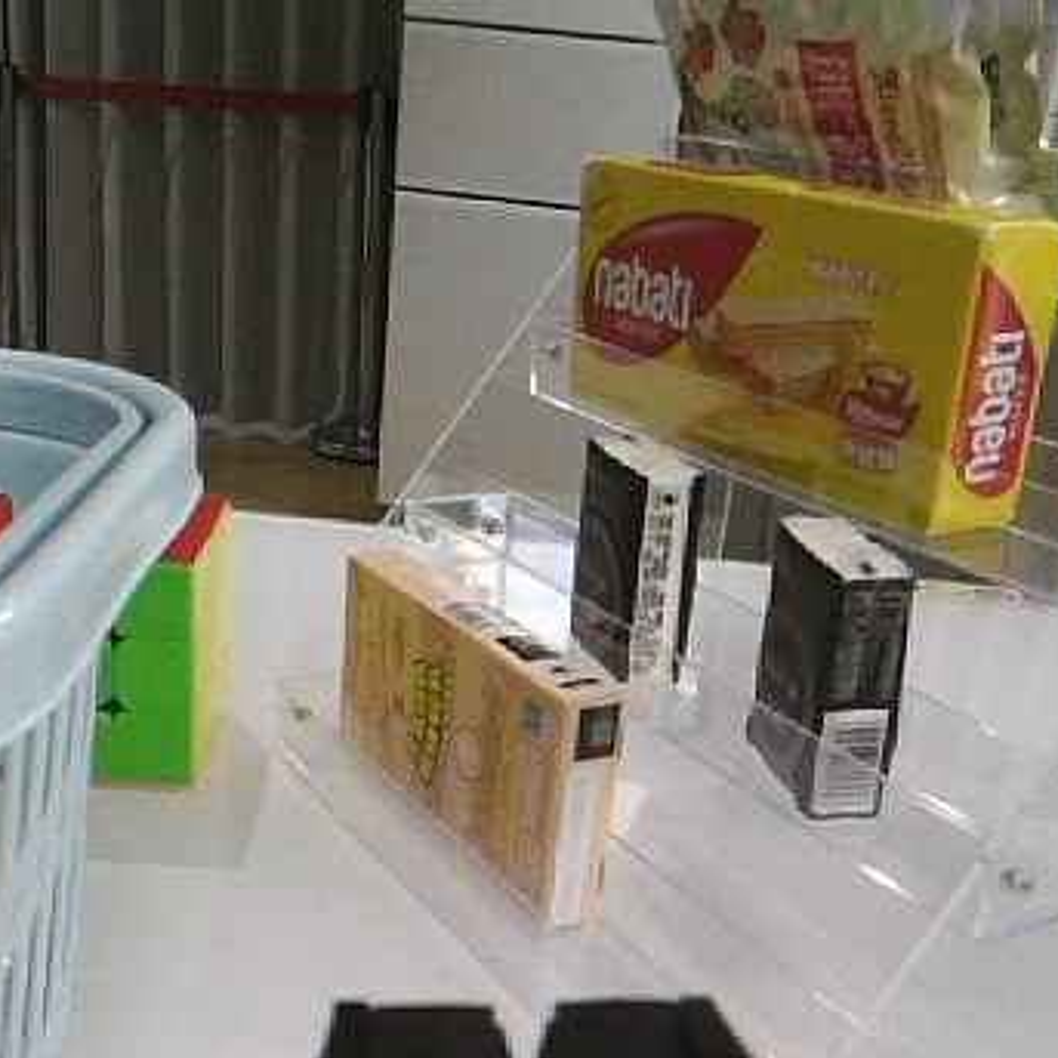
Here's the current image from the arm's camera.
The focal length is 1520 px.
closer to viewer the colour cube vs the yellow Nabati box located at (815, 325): the yellow Nabati box
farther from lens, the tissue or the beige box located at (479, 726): the beige box
